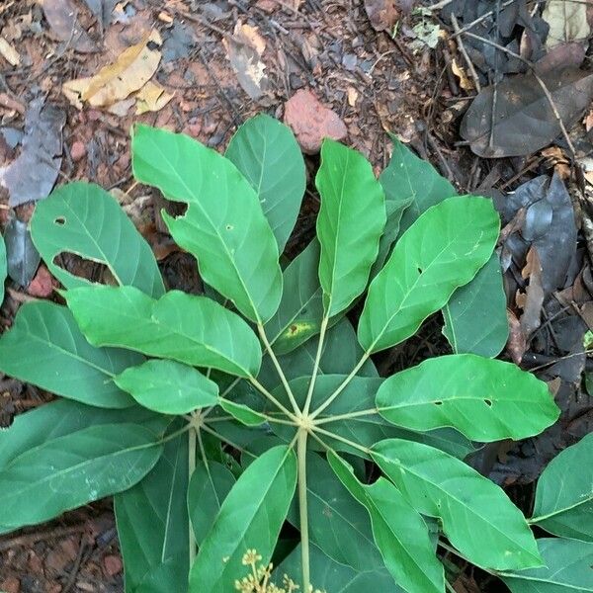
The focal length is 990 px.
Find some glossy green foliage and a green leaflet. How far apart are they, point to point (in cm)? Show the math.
Glossy green foliage: pixel (213, 218), depth ≈ 65.3 cm
Green leaflet: pixel (359, 424), depth ≈ 69.4 cm
Gap in the image plane ≈ 17.2 cm
Depth gap = 69.4 − 65.3 = 4.1 cm
Straight-line distance = √(gap in the image plane² + depth gap²) = √(17.2² + 4.1²) = 17.7 cm
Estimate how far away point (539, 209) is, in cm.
81.5
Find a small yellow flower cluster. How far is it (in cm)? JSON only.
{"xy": [264, 578], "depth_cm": 62.0}
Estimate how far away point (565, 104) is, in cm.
82.6
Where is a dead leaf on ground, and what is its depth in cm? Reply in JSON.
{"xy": [118, 75], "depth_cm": 71.3}
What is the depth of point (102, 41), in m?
0.72
